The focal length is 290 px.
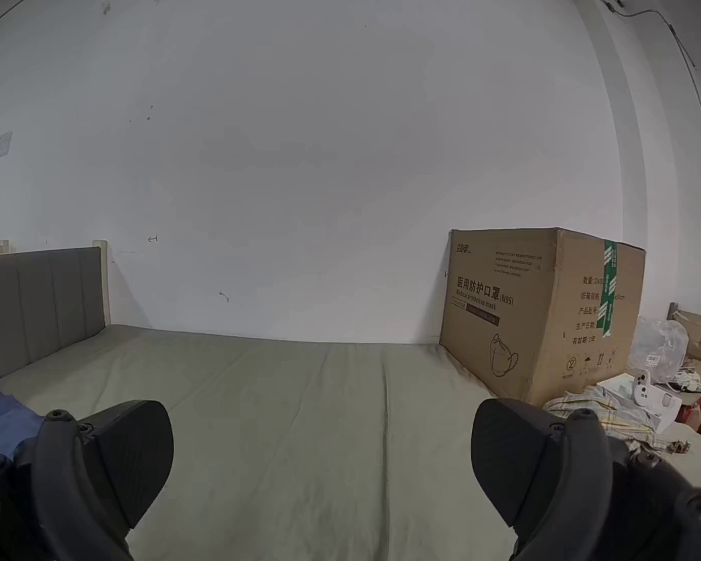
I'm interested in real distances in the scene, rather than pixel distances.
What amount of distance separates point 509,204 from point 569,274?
26.38 inches

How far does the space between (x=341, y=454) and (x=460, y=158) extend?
3.837 ft

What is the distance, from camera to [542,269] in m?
0.641

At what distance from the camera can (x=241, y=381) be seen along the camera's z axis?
738 millimetres

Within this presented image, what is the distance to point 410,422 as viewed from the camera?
62.3cm

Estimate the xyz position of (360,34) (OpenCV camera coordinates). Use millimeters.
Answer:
(77, -1108, 990)

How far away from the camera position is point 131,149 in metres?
0.914

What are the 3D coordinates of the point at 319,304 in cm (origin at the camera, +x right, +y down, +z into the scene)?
(-12.1, 9.3, 112.9)

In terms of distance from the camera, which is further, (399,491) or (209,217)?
(209,217)

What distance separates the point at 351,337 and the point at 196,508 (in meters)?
0.900

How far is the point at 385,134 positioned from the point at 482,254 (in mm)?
605

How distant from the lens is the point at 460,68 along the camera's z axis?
1053mm

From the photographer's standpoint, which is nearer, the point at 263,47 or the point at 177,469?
the point at 177,469

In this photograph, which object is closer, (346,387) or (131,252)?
(346,387)

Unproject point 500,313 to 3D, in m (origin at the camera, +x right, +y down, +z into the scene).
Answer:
(0.464, 0.103, 0.814)

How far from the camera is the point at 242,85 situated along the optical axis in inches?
37.68

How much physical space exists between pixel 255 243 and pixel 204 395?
2.025 feet

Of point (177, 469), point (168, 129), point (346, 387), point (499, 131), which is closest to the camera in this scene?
point (177, 469)

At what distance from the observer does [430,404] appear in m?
0.707

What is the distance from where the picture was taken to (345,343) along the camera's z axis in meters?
1.164

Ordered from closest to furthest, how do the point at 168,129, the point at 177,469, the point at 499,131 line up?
the point at 177,469 < the point at 168,129 < the point at 499,131

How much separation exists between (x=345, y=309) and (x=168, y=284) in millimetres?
744

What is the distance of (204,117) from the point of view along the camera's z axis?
953 mm
